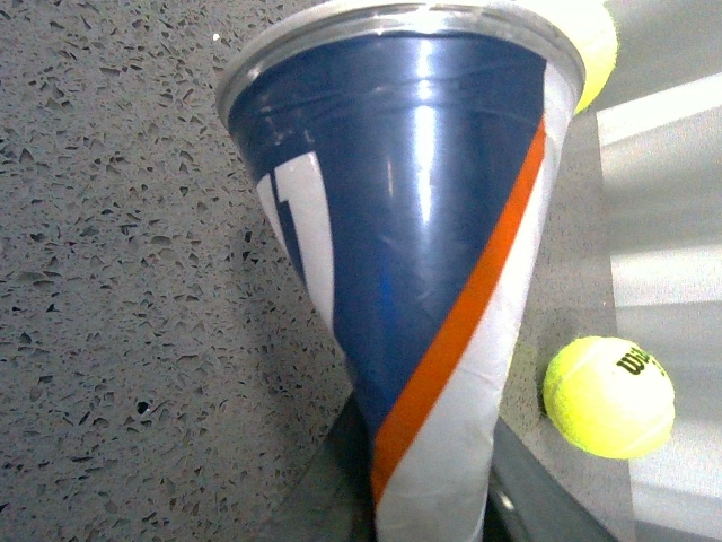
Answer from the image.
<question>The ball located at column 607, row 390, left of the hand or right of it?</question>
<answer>right</answer>
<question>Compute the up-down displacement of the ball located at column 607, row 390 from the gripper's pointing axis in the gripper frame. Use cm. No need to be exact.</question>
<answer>10 cm down</answer>
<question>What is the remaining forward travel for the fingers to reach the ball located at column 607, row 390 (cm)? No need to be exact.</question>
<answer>about 10 cm</answer>
